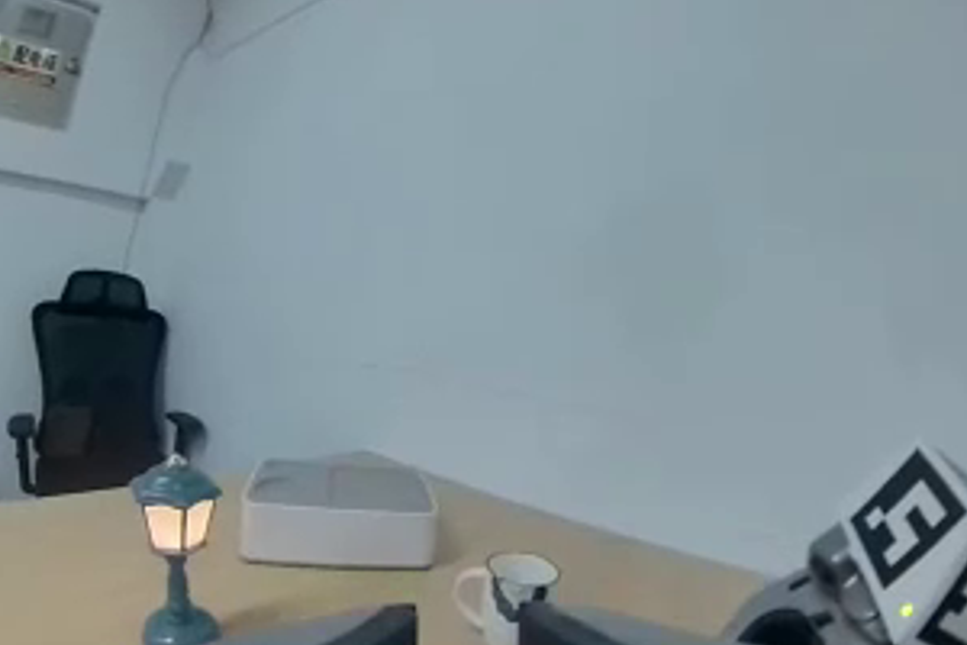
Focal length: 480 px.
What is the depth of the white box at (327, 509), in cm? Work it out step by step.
Physical size ≈ 25.3 cm
Endpoints: (243, 509), (436, 509)
Apparent size = 436 - 243 = 193 px
Depth = focal length · physical size / apparent size = 480 · 25.3 / 193 = 62.9 cm
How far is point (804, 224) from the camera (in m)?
0.68
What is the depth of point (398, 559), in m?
0.62
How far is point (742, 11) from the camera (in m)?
0.71
